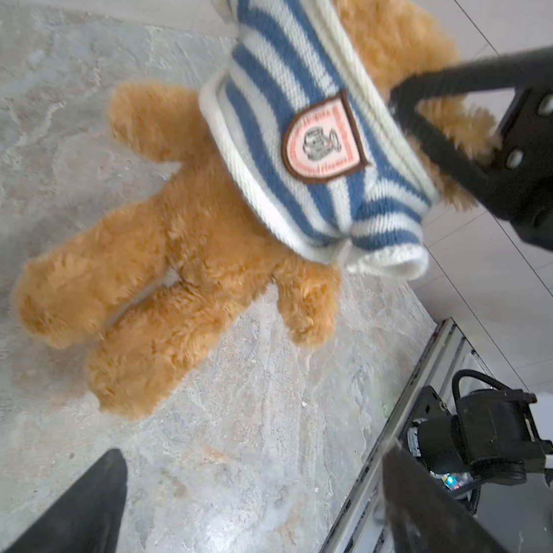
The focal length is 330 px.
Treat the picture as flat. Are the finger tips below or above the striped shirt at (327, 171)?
below
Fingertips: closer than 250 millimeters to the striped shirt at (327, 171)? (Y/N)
Y
